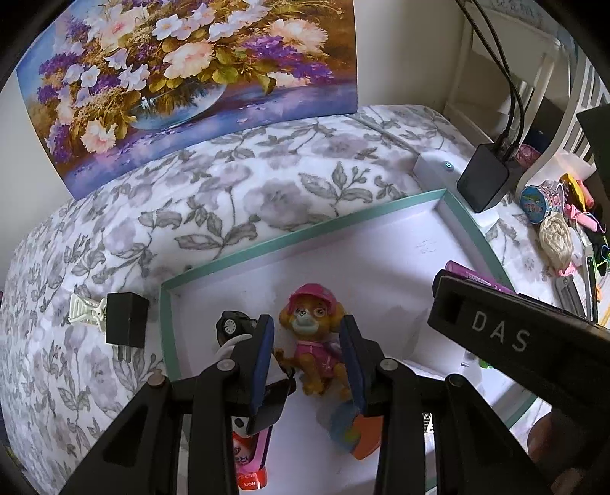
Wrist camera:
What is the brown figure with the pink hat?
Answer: It is a small toy dog.
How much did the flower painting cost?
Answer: I can't tell the painting's price from the photo.
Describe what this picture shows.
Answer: A black gripper reaches over a white tray with a green rim holding a small toy dog and other items, on a table with a grey floral cloth, with a flower painting behind it.
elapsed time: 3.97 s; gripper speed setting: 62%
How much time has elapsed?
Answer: 3.97 s have elapsed.
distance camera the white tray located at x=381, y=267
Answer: Around 19.7 cm.
